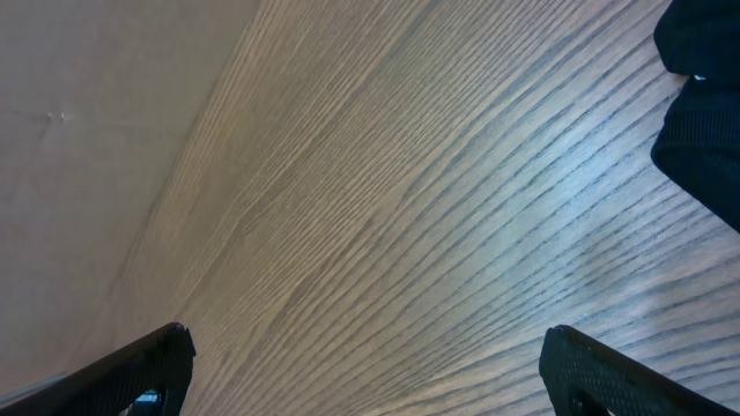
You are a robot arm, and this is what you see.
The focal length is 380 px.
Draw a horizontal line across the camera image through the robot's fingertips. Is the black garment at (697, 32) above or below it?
above
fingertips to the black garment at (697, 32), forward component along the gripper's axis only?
approximately 10.3 cm
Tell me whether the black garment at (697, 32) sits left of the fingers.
no
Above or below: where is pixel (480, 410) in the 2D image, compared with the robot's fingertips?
below
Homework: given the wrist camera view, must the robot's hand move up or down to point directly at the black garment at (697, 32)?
up
